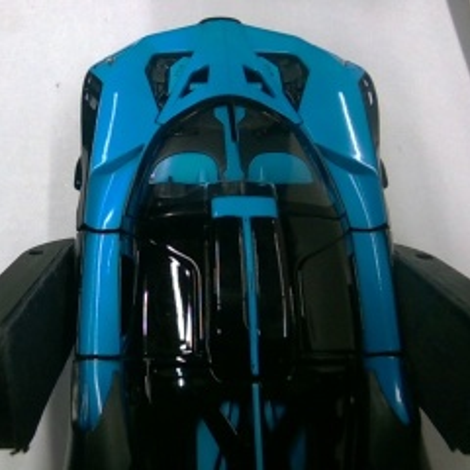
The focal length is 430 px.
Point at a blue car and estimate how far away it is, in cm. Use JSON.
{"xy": [239, 373], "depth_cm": 6.7}
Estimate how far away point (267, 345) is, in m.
0.068
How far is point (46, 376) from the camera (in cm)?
7.3
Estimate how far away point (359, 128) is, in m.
0.083
